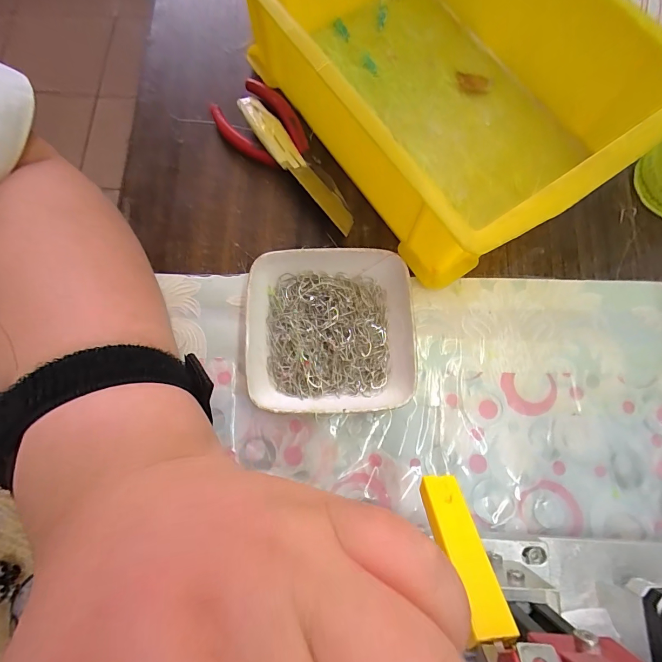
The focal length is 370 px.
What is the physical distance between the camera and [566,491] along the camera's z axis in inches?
8.62

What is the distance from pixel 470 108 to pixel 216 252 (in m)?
0.214

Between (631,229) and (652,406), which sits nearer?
(652,406)

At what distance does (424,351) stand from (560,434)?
95 mm

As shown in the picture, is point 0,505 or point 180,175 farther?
point 180,175

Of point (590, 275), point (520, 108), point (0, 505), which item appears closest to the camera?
point (0, 505)

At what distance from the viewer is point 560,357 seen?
0.238 meters

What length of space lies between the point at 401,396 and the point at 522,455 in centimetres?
8.5

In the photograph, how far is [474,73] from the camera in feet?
0.923

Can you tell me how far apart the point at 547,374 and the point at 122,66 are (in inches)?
50.54

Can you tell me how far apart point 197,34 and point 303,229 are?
192 mm

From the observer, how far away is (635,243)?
0.259 meters

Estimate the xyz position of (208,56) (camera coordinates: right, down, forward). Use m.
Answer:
(-0.095, -0.214, 0.290)

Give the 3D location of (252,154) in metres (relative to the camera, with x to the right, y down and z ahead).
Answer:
(-0.055, -0.124, 0.260)

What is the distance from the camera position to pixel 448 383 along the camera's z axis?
23.4 cm

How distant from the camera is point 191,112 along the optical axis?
273 millimetres

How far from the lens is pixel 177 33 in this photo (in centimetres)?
29.7

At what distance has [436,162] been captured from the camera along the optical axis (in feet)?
0.874

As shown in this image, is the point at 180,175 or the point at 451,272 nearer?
the point at 451,272

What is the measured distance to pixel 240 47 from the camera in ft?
0.940

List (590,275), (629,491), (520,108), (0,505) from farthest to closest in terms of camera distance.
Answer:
(520,108) → (590,275) → (629,491) → (0,505)

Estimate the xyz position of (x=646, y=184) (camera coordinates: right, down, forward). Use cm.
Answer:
(21.5, -10.0, 25.4)

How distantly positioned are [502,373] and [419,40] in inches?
9.99
